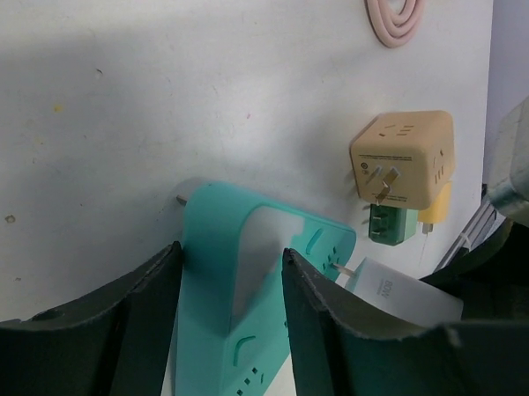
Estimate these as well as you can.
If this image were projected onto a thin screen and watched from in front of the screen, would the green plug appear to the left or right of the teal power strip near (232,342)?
Right
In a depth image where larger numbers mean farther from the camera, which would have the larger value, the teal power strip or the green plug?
The green plug
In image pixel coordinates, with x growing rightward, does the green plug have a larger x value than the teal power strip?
Yes
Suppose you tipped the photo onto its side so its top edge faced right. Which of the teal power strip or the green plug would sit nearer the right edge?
The green plug
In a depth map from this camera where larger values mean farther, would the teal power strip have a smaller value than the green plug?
Yes
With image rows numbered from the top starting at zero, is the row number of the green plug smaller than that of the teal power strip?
Yes
